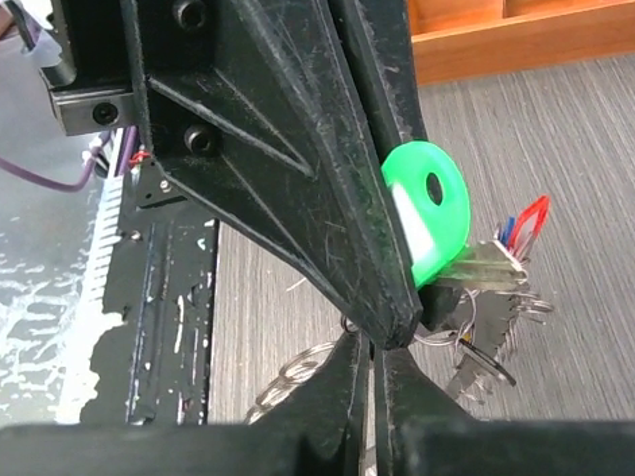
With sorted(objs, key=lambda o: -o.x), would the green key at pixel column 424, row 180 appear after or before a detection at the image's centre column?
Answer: before
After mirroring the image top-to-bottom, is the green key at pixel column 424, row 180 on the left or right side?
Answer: right
